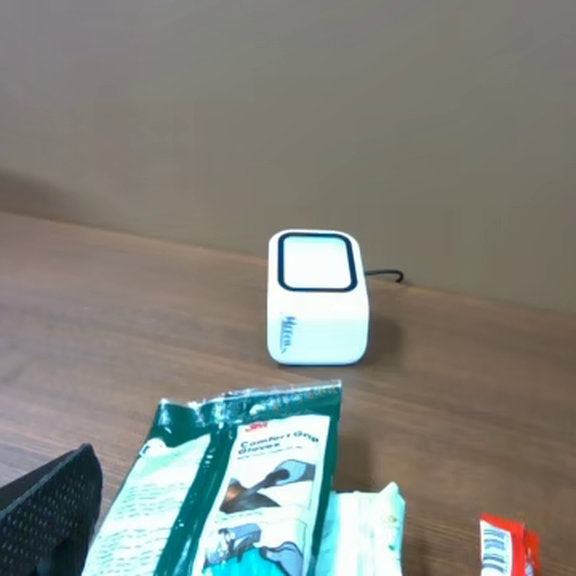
I need to move sideways to line up with the thin red packet, and the move is 7.9cm to the right.
Along the tool axis, the thin red packet sits beyond the tool tip by 10.8cm.
In the gripper's frame, the thin red packet sits relative to its pointing line, up or down, at 15.3cm down.
